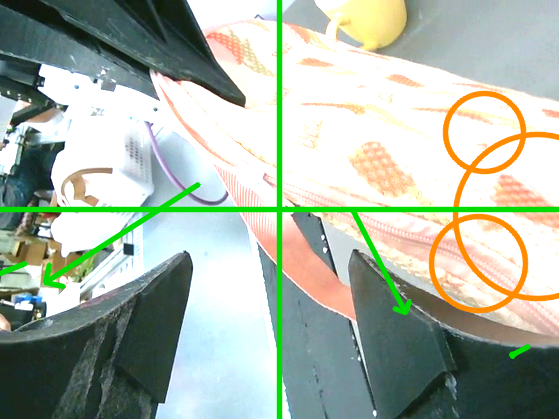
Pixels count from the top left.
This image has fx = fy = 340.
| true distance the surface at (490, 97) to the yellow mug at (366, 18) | 29.3 centimeters. |
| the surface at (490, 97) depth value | 15.3 centimeters. |
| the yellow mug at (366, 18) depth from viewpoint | 39.2 centimeters. |
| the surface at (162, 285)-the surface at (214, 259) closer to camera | The surface at (162, 285). |
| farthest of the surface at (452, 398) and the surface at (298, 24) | The surface at (298, 24). |
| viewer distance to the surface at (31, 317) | 87.3 centimeters. |
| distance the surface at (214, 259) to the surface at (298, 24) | 42.6 centimeters. |
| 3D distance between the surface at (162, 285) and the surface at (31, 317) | 100.8 centimeters. |
